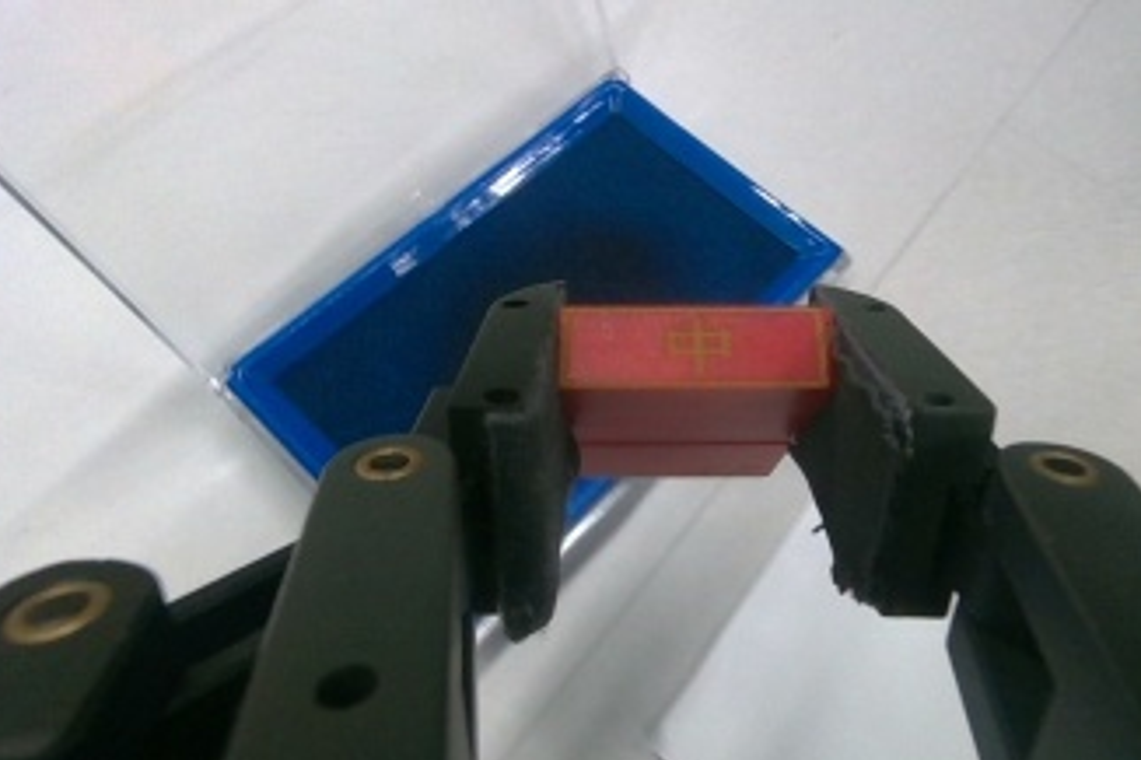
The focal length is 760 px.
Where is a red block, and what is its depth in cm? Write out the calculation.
Location: (698, 383)
Edges: (565, 392), (827, 392)
Apparent span = 827 - 565 = 262 px
True span ≈ 2.9 cm
Depth = focal length × true span / apparent span = 760 × 2.9 / 262 = 8.4 cm
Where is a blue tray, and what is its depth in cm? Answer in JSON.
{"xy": [614, 211], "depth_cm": 19.9}
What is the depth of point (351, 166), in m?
0.22
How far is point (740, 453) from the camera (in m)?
0.10
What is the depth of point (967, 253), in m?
0.22
